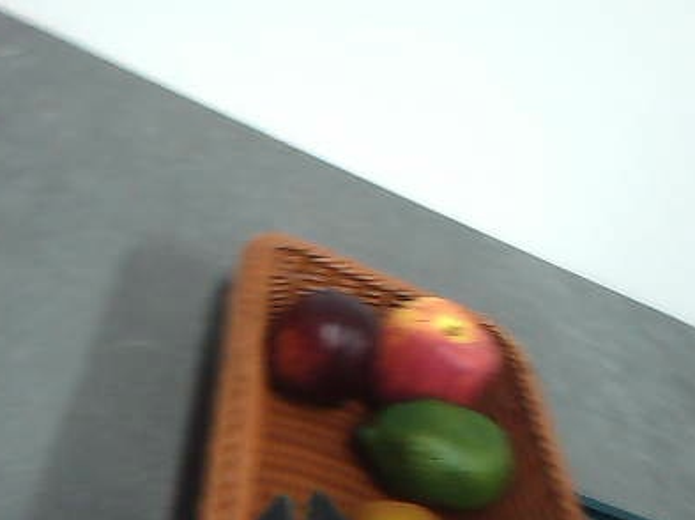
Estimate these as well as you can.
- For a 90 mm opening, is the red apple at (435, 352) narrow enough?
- yes
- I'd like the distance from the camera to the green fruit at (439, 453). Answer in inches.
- 16.0 in
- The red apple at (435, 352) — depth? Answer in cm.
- 44.0 cm
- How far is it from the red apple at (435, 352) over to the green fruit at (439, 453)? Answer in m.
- 0.061 m
